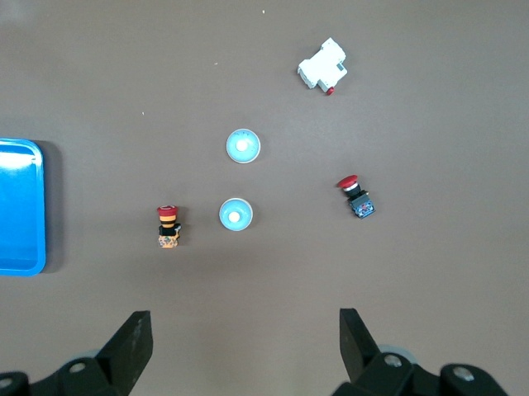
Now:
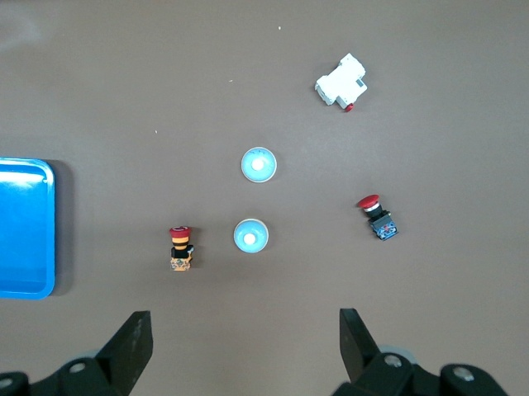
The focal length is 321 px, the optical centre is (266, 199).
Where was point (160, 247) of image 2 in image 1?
[148, 226]
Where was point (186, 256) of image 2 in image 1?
[173, 233]
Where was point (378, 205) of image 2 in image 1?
[357, 185]
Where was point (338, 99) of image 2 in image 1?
[319, 82]
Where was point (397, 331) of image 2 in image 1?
[374, 304]
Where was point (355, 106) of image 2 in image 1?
[336, 89]
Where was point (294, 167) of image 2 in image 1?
[277, 149]
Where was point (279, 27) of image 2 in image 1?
[263, 11]
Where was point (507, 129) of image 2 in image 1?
[479, 114]
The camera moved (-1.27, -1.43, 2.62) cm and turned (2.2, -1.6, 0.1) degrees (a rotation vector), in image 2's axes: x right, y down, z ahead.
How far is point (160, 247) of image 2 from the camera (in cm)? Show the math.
In image 1: (148, 226)
Lens distortion: small
Without the rotation = (148, 226) rotated by (-2.2, 1.6, -0.1) degrees = (158, 238)
Shift in y = 238 - 247 = -9 px, too small to triangulate
Depth ≈ 61.0 cm
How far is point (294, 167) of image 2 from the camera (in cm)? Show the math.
In image 1: (277, 149)
Lens distortion: small
Without the rotation = (277, 149) rotated by (-2.2, 1.6, -0.1) degrees = (286, 161)
Shift in x = 286 - 294 = -8 px, too small to triangulate
Depth ≈ 58.7 cm
